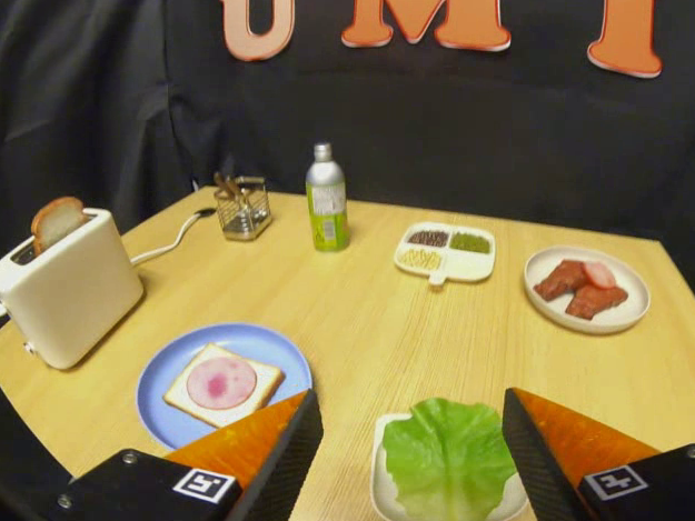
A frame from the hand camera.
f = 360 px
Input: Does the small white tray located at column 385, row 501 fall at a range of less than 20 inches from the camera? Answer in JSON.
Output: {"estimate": true}
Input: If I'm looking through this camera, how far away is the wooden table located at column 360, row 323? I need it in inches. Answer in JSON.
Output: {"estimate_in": 18.2}
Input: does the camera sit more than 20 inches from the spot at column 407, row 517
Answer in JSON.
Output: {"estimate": false}
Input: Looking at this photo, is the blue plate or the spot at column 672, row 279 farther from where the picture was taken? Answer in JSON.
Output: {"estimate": "spot at column 672, row 279"}
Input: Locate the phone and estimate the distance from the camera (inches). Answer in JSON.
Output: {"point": null, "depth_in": null}
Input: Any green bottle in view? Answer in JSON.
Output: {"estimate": true}
